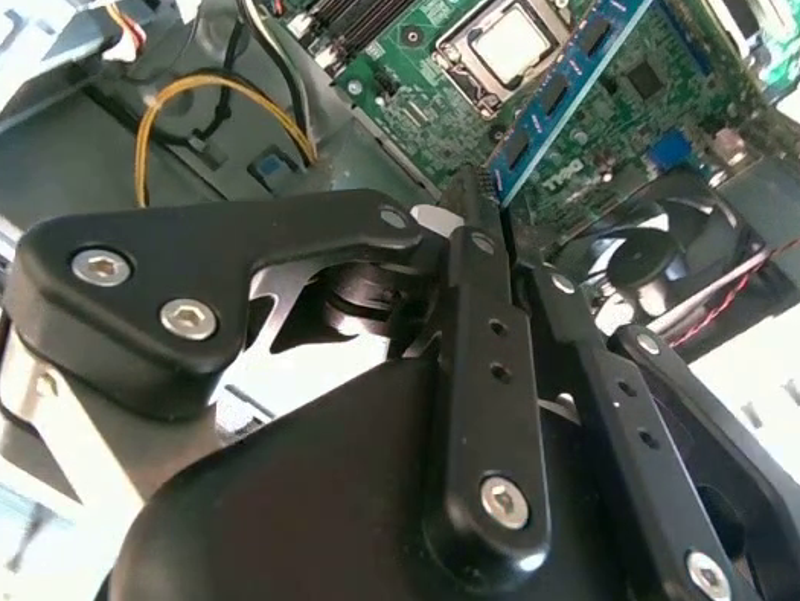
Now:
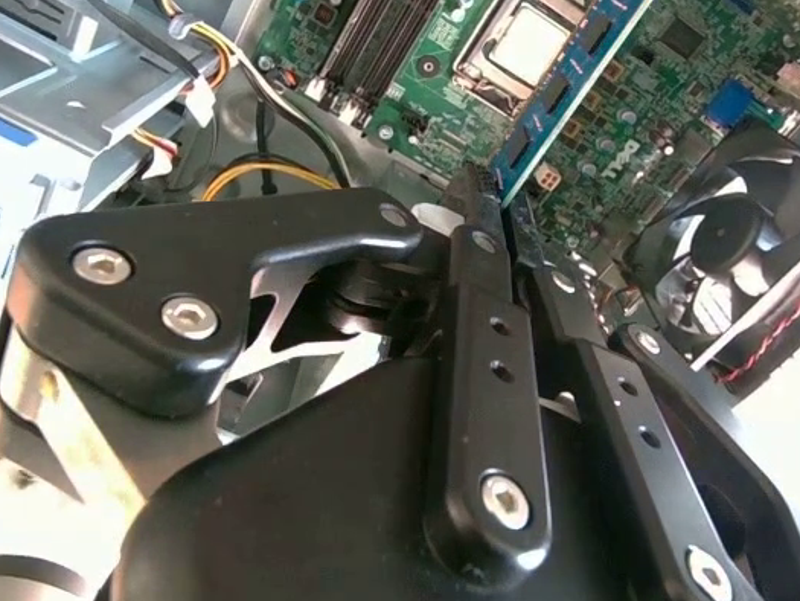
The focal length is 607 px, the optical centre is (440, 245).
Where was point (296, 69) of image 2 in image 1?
[285, 0]
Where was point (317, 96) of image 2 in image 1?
[299, 32]
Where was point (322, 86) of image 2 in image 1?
[307, 23]
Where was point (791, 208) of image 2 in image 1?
[700, 248]
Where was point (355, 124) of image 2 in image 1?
[329, 70]
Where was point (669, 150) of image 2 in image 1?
[608, 177]
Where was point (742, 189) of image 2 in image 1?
[664, 225]
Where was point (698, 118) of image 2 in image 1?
[639, 156]
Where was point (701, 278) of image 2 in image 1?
[608, 295]
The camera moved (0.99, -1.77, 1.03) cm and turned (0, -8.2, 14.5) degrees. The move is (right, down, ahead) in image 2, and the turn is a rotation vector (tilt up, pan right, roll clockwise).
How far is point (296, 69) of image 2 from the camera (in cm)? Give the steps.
In image 1: (285, 0)
Lens distortion: small
Without the rotation = (285, 0) rotated by (0, 8.2, -14.5) degrees = (320, 42)
Shift in y = 42 - 69 = -27 px
Pixels from centre = 42 - 245 = -203 px
Depth = (focal length * move down - pixels from centre * move ahead) / shift = (607 * (-1.77) - (-203) * 1.03) / (-27) = (-1074.39 - (-209.09)) / (-27) = -865.3 / (-27) = 32.0 cm
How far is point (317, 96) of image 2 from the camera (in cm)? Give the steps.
In image 1: (299, 32)
Lens distortion: small
Without the rotation = (299, 32) rotated by (0, 8.2, -14.5) degrees = (340, 68)
Shift in y = 68 - 96 = -28 px
Pixels from centre = 68 - 245 = -177 px
Depth = (focal length * move down - pixels from centre * move ahead) / shift = (607 * (-1.77) - (-177) * 1.03) / (-28) = (-1074.39 - (-182.31)) / (-28) = -892.08 / (-28) = 31.9 cm
